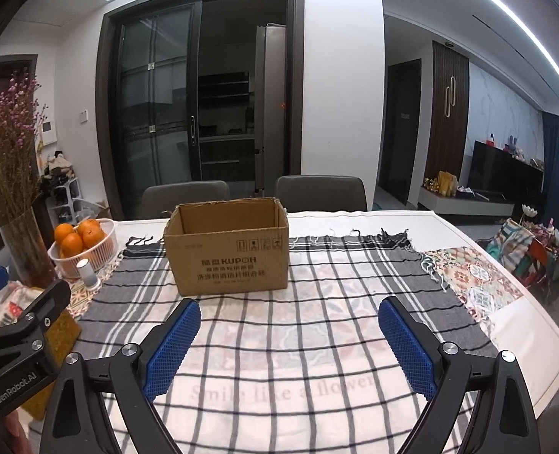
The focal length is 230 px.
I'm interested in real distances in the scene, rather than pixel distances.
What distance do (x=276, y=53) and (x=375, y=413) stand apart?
6.450 feet

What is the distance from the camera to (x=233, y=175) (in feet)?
11.444

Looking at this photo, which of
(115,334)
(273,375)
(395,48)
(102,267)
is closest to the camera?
(273,375)

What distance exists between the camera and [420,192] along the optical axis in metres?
2.538

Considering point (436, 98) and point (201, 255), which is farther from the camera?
point (436, 98)

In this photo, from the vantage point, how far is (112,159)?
1.487 m

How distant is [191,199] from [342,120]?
117.0 cm

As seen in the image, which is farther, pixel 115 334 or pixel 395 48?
pixel 395 48

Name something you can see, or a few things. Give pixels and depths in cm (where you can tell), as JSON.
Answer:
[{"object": "checked cloth", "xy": [304, 315], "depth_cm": 41.6}, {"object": "open brown cardboard box", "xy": [230, 248], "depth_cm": 41.3}, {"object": "small white bottle", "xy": [85, 273]}]

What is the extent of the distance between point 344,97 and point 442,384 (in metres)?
1.680

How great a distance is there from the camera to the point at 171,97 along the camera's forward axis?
1379mm

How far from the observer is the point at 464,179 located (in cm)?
244.4

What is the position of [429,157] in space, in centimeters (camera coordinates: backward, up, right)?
(-235.1, 86.6, 181.5)

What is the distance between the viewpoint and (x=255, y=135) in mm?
1709

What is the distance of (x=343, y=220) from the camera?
791 millimetres

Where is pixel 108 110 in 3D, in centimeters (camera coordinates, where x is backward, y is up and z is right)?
(-130.7, 92.1, -135.1)

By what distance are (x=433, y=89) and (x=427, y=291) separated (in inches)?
109.08

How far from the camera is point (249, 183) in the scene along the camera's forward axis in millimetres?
3484
